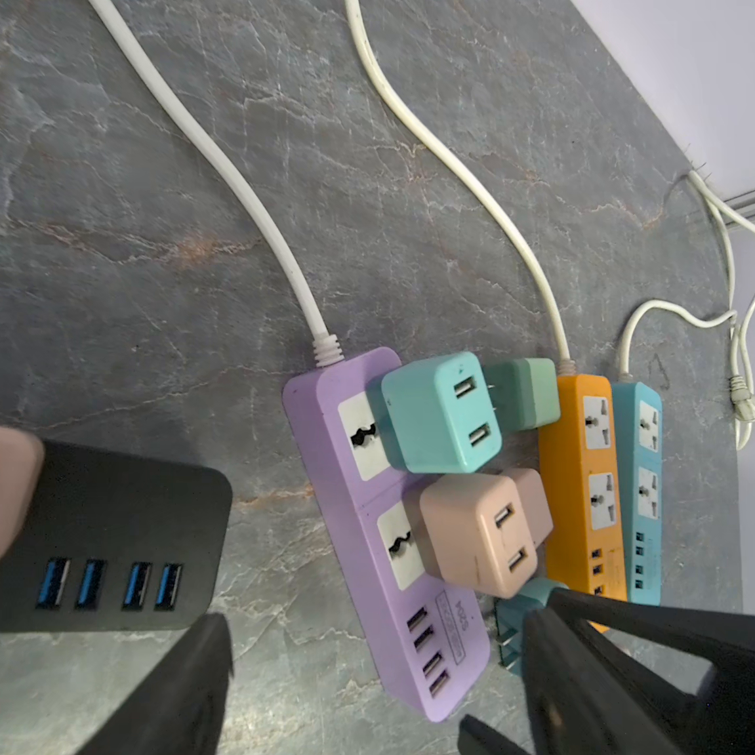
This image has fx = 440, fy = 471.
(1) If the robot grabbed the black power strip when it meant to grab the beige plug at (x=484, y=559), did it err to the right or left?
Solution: Left
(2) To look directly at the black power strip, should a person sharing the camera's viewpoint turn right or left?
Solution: Left
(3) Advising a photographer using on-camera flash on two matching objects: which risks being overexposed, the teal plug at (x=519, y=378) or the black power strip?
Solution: The black power strip
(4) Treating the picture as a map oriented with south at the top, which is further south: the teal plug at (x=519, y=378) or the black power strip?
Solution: The teal plug
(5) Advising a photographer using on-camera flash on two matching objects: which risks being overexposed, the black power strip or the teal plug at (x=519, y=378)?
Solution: The black power strip
